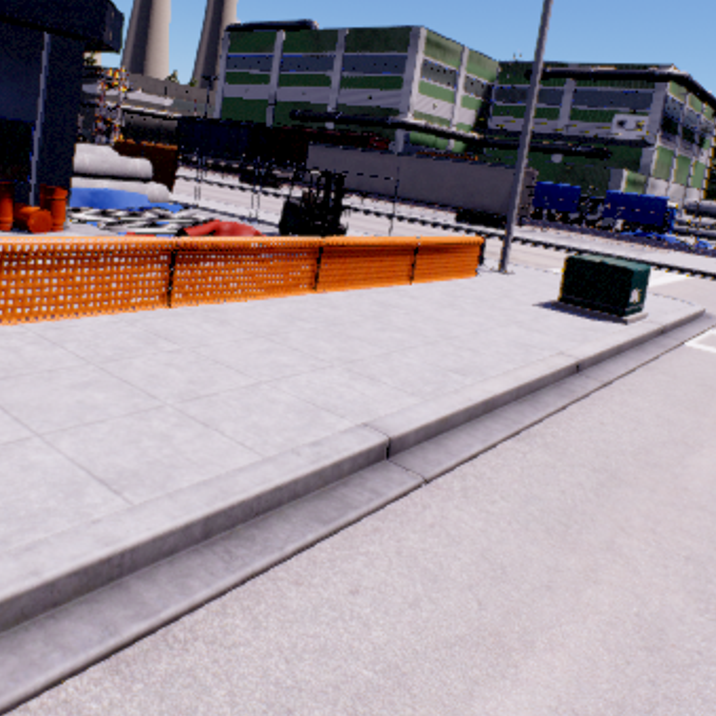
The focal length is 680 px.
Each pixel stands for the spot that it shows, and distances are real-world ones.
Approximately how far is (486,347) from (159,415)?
5.66m

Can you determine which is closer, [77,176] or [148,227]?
[148,227]

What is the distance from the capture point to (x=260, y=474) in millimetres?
5169

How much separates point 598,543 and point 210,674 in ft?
10.9

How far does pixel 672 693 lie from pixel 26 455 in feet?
13.9

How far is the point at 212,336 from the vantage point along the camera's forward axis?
8.43 m

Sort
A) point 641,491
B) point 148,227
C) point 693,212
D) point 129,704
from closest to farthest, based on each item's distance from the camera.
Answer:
point 129,704, point 641,491, point 148,227, point 693,212

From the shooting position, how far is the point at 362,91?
59.2m

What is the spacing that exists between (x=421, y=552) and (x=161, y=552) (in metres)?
1.84

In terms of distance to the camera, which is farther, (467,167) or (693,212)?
(693,212)

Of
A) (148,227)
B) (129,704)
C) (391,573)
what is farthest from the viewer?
(148,227)

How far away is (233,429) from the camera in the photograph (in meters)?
5.89

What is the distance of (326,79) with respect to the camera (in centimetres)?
6122

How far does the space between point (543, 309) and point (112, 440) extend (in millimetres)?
10629

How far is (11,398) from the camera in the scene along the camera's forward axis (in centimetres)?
568

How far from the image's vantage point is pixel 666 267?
29.6 meters

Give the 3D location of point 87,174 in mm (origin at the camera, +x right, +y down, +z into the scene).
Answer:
(-8704, -5905, 20281)

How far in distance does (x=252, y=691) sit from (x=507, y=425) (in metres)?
4.73

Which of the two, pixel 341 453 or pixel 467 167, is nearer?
pixel 341 453

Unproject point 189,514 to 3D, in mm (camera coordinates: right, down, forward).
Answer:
(-1098, 957, 4476)

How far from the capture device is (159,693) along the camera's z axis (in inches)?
138

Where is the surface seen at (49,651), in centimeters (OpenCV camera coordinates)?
(-153, 141, 350)

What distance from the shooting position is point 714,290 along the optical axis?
24.9 m
